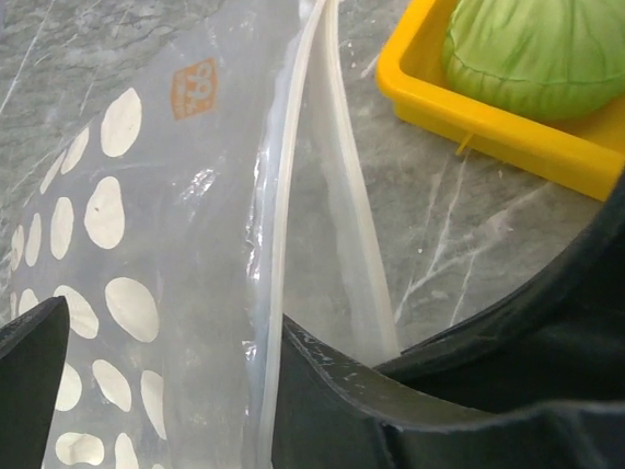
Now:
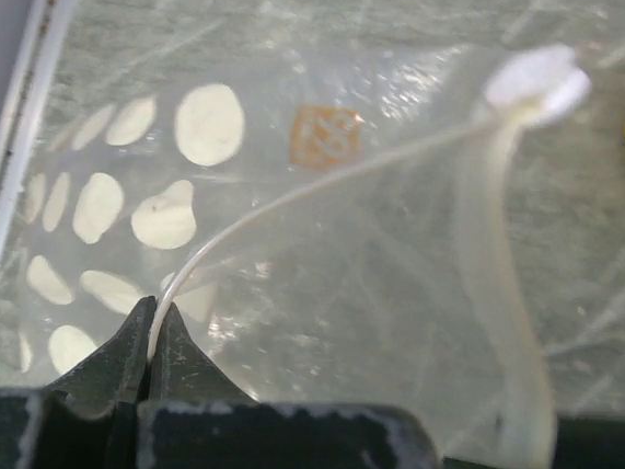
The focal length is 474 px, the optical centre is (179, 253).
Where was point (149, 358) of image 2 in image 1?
on the gripper
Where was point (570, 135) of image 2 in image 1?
[361, 125]
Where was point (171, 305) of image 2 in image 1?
moved
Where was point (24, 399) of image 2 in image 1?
on the gripper
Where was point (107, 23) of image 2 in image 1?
[11, 142]
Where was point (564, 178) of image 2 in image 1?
[369, 156]
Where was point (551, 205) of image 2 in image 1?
[367, 178]
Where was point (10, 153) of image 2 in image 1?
out of view
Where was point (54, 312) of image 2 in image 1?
hidden
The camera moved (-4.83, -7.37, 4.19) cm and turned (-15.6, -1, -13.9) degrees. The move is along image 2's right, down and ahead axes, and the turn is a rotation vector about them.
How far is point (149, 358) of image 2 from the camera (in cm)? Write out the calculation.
Same point in image 1: it moves with the camera, so can't triangulate
Depth by eye ≈ 9.6 cm
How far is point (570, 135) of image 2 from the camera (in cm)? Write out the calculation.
Same point in image 1: (361, 125)
Lens distortion: too large to triangulate
Depth by eye ≈ 24.4 cm
